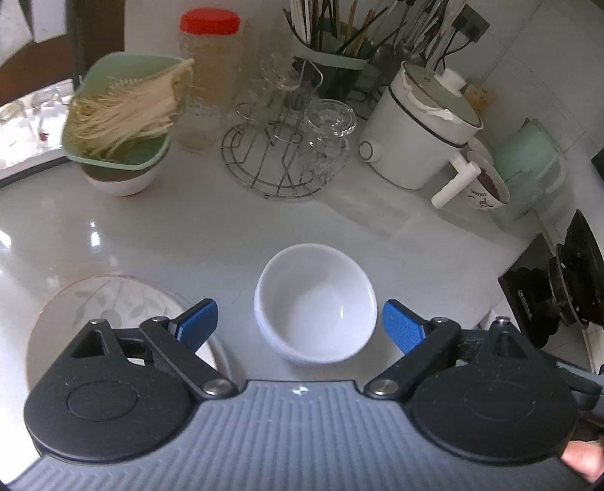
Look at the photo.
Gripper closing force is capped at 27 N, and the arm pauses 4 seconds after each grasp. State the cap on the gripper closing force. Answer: 27 N
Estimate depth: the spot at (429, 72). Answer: Around 0.376 m
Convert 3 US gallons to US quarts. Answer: 12 quarts
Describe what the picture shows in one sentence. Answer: A two-fingered gripper with blue pads is positioned around a white bowl on a kitchen counter, with a plate, a basket of noodle-like strands, glasses on a wire rack and a white pot nearby.
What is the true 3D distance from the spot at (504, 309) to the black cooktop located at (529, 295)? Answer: Around 0.123 m
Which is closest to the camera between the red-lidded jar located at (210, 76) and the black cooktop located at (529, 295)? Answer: The red-lidded jar
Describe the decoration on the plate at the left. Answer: It has a pale grey leaf pattern.
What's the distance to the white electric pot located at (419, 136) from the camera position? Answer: Around 0.387 m
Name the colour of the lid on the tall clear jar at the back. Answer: Red.
